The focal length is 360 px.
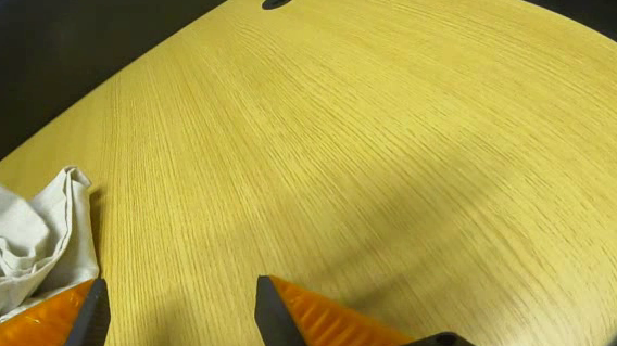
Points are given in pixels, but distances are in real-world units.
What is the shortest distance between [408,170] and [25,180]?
49.4 centimetres

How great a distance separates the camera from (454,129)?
0.234 metres

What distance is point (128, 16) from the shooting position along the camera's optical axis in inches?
16.83

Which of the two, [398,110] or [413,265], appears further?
[398,110]

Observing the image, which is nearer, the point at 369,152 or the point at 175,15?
the point at 369,152

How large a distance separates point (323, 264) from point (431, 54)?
220mm

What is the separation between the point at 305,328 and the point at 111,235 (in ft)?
0.762

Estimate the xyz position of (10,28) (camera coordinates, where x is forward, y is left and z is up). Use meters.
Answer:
(0.320, 0.410, 0.239)

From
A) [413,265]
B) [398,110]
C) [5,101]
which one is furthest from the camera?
[5,101]

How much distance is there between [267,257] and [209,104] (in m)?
0.206

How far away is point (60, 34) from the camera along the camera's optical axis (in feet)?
1.240

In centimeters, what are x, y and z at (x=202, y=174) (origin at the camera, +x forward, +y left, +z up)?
(28.5, 8.9, -0.2)

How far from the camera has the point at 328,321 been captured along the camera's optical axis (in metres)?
0.118

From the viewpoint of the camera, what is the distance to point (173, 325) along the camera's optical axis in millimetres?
199

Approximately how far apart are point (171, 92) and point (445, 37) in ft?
1.049

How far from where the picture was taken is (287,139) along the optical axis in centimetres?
28.1

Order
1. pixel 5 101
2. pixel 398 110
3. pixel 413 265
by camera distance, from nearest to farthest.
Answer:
pixel 413 265
pixel 398 110
pixel 5 101

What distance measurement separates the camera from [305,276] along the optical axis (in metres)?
0.204

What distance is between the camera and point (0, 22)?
0.995 feet

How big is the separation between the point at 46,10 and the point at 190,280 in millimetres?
465

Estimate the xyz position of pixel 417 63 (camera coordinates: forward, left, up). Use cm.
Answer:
(28.7, -10.4, 10.1)

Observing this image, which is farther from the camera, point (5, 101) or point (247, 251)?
point (5, 101)

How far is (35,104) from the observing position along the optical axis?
0.427 metres
